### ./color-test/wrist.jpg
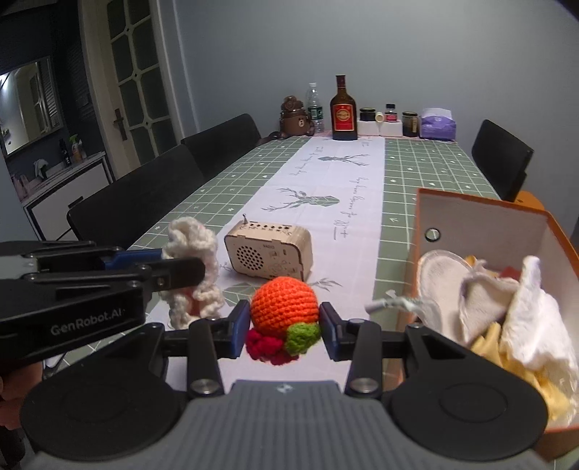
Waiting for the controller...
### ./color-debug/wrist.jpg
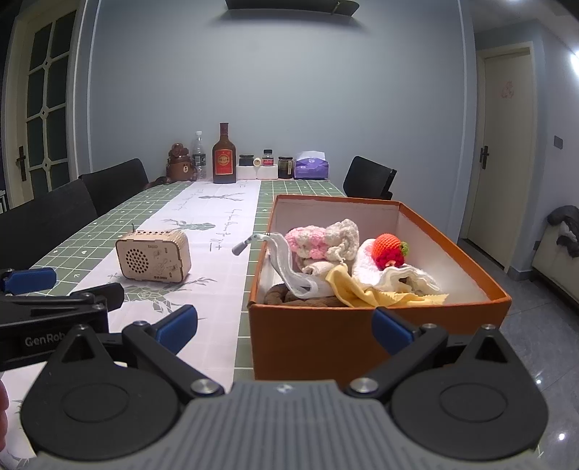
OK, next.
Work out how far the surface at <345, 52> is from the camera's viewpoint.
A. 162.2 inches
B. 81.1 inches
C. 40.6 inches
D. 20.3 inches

C

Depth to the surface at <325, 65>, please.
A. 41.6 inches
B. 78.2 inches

A

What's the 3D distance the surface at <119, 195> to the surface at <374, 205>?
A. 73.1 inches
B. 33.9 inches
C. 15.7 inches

B

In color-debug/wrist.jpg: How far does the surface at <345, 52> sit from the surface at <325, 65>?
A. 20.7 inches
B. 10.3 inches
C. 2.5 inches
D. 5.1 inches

D

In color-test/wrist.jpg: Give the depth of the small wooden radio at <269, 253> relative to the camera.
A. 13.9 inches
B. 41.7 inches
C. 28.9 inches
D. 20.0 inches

A

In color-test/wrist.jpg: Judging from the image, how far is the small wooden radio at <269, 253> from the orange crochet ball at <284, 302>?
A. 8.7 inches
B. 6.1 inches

A

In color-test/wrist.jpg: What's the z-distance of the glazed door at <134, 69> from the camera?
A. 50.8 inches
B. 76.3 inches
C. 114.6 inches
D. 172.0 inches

A

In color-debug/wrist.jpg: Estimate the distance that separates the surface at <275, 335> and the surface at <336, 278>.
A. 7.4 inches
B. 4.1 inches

B

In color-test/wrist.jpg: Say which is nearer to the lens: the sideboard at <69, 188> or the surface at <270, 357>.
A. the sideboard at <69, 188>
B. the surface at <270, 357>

B

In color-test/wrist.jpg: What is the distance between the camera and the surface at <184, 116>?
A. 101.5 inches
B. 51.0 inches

B

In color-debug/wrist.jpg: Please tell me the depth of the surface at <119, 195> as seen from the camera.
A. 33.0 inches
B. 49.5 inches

A

